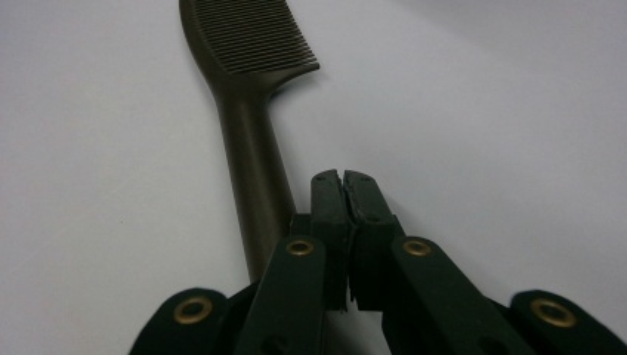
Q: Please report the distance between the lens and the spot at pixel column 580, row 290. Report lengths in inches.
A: 3.9
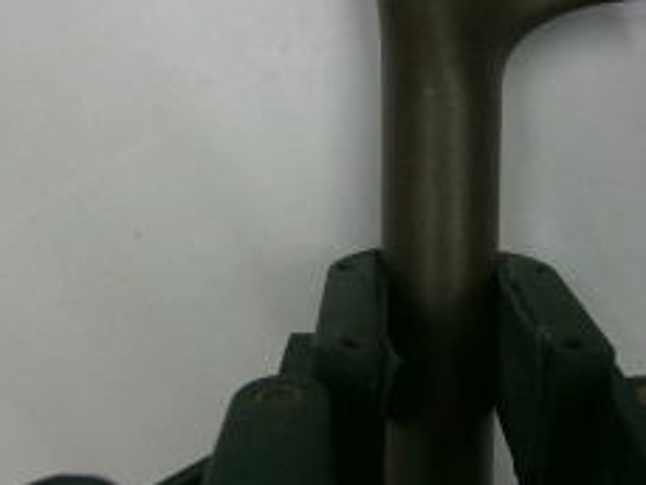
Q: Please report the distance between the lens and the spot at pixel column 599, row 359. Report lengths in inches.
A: 2.5
